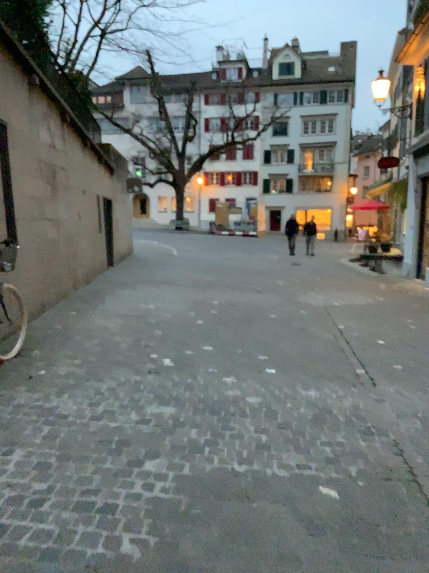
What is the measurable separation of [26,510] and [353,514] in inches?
59.6

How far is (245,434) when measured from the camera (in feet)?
10.1

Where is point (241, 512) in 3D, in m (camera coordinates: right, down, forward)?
(0.13, 1.09, 2.24)

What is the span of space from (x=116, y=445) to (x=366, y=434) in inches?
63.5

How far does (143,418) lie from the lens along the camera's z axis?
3217mm

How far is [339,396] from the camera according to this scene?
12.6 ft

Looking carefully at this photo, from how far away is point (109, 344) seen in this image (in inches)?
197

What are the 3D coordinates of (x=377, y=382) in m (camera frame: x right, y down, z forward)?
(1.43, 0.89, 4.18)

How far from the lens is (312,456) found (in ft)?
9.19

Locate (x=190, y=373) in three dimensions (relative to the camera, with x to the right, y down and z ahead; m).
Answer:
(-0.21, 0.82, 4.21)

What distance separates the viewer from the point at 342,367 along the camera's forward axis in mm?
4574

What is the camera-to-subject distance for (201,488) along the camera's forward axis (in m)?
2.42

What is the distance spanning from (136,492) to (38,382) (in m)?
1.80

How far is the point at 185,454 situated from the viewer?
2.76 m

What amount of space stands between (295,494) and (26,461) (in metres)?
1.45

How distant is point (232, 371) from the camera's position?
4328mm
